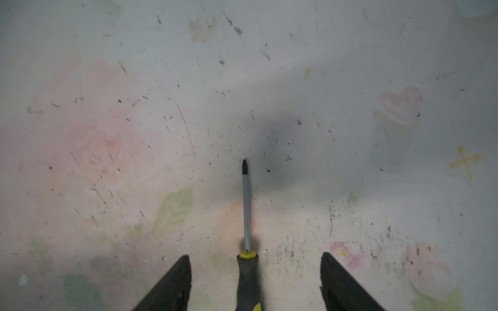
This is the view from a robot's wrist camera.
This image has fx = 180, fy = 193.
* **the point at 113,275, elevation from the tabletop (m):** 0.000
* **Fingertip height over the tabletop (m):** 0.064
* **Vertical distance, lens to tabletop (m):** 0.161
